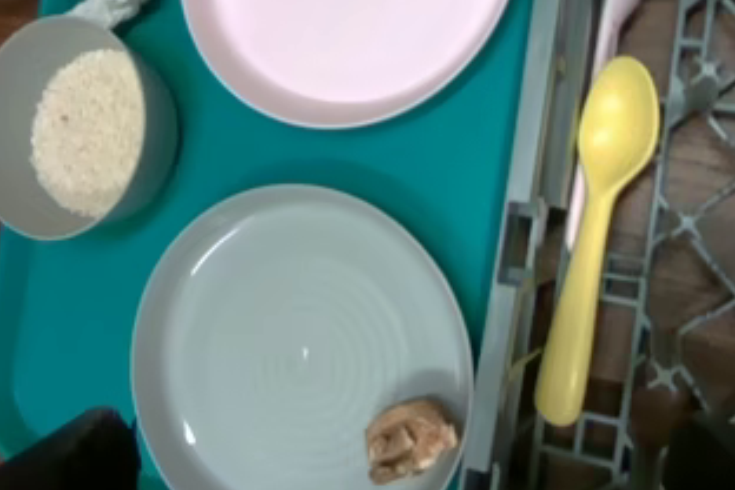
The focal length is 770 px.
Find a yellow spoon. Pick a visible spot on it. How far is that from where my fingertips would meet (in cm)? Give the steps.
Where the fingertips would meet: at (396, 451), depth ~ 9.5 cm
Yellow spoon: at (623, 111), depth ~ 30.5 cm
Ahead = object depth - fingertip depth = 30.5 - 9.5 = 21.0 cm
Right of the fingertips ~ 9.0 cm
Down from the fingertips ~ -5.8 cm
Distance = sqrt(ahead**2 + right**2 + down**2) = sqrt(21.0**2 + 9.0**2 + (-5.8)**2) = 23.6 cm
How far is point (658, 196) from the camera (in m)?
0.333
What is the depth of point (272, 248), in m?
0.402
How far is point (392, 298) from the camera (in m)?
0.381
